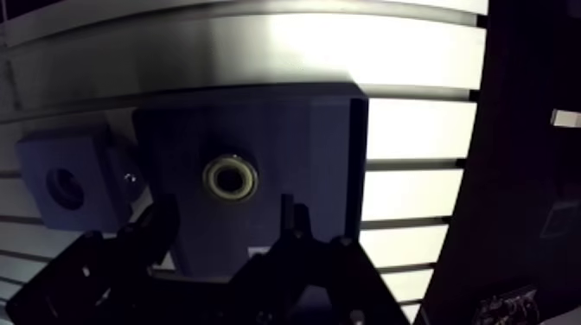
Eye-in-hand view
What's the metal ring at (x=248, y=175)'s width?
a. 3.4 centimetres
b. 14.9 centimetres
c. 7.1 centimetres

a

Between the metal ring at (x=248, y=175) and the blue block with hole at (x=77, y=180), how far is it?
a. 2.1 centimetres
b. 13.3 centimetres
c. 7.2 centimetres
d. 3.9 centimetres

b

